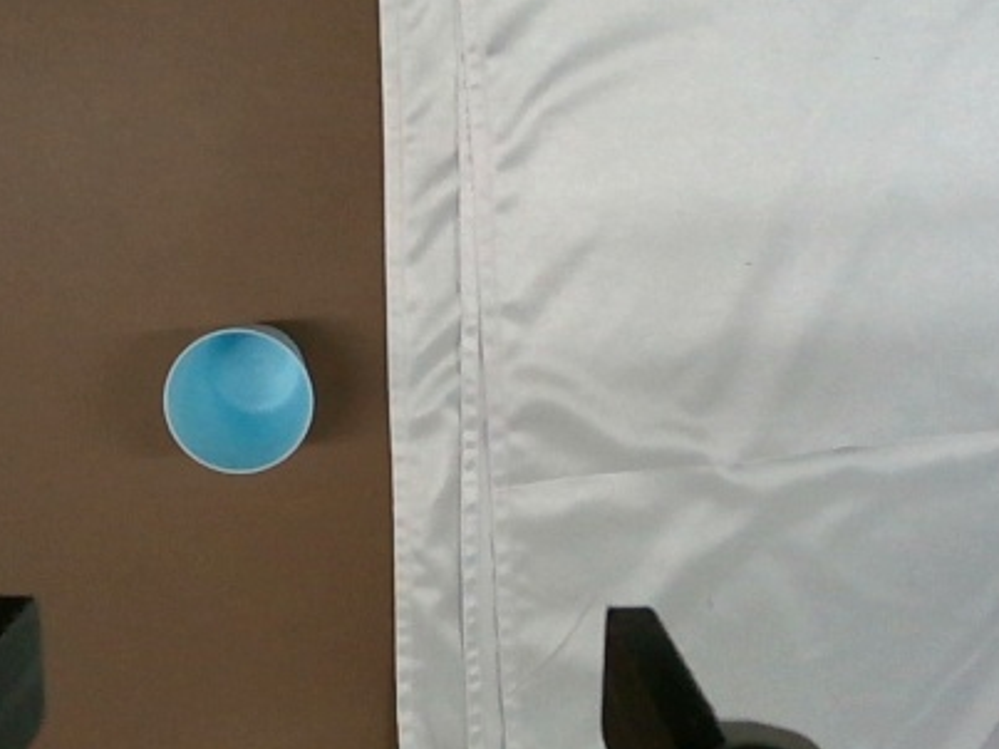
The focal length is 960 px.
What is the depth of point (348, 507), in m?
0.584
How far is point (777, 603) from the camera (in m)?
0.594
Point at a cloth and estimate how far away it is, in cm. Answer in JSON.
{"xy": [777, 132], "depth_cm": 56.2}
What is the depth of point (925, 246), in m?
0.571
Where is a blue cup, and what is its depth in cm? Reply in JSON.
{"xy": [236, 398], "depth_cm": 57.4}
